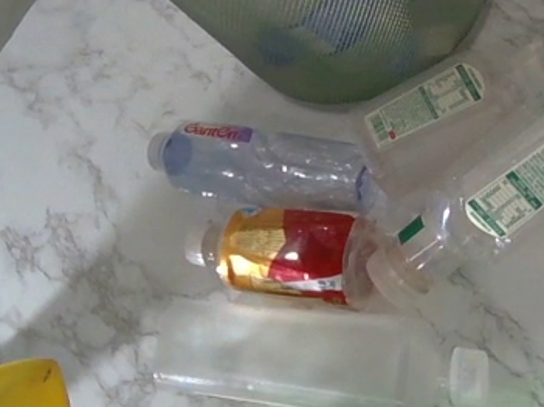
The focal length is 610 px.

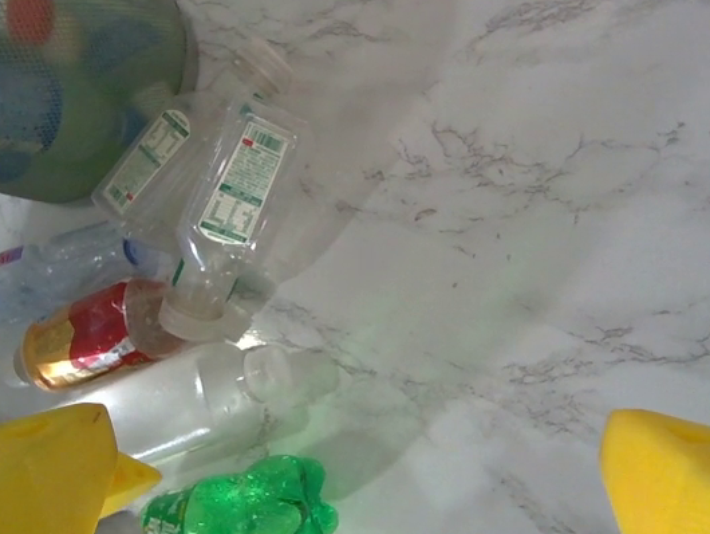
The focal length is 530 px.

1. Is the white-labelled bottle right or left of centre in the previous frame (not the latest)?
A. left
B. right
B. right
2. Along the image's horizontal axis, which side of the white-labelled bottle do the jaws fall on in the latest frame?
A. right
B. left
A. right
